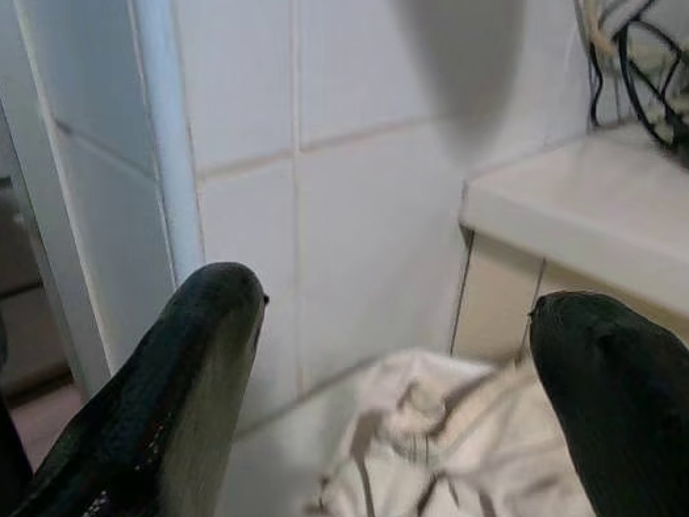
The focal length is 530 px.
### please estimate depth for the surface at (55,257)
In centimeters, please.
33.8 centimeters

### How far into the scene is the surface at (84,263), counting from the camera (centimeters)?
32.5 centimeters

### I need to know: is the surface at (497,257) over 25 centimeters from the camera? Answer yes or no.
yes

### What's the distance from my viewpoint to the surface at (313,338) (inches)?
13.3 inches

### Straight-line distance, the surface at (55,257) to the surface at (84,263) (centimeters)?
2.8 centimeters

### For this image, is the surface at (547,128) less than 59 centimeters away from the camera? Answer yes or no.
yes

